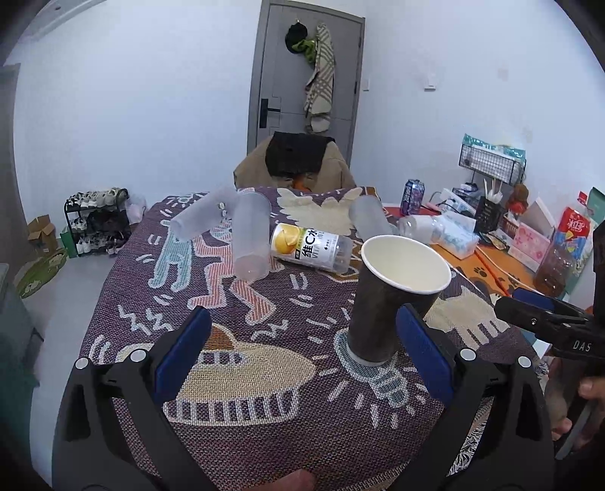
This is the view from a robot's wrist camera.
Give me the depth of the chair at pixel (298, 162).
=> 106.5cm
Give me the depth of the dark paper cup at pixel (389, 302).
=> 17.5cm
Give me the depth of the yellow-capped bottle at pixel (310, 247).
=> 36.5cm
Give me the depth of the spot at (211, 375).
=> 20.4cm
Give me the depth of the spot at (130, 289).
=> 27.9cm
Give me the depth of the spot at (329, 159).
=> 101.1cm
